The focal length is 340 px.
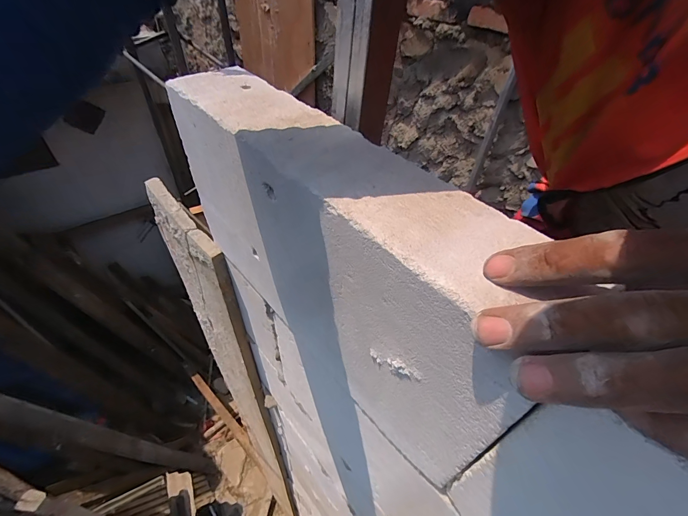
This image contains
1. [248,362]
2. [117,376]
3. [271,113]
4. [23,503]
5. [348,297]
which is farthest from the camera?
[117,376]

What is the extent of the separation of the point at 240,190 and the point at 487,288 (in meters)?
0.214

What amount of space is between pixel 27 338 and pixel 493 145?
2435 mm

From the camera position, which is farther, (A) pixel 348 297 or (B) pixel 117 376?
(B) pixel 117 376

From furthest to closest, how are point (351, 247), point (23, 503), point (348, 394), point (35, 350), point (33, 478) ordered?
point (35, 350) > point (33, 478) > point (23, 503) > point (348, 394) > point (351, 247)

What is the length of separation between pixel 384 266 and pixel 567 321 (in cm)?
8.6

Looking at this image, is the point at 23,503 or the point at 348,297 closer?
the point at 348,297

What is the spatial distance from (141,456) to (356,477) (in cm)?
252.1

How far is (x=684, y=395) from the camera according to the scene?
0.314ft

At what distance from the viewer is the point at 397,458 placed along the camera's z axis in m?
0.302

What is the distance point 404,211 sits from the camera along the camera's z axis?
192mm

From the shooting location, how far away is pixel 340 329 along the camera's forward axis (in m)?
0.261

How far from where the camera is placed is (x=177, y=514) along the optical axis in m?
1.988

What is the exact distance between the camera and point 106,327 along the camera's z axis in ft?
7.556

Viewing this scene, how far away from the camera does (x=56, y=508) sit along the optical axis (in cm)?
129.1

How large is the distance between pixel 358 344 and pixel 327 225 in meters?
0.097

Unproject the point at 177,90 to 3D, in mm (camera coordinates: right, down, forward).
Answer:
(-143, -145, 295)

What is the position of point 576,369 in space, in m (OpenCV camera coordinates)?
(0.077, 0.037, 0.114)

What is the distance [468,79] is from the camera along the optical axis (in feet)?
3.273

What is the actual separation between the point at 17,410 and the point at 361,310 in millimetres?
2404

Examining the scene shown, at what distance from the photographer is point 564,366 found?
0.383 ft

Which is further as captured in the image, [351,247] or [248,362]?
[248,362]

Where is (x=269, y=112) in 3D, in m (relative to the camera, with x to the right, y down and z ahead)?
(-0.060, -0.116, 0.273)
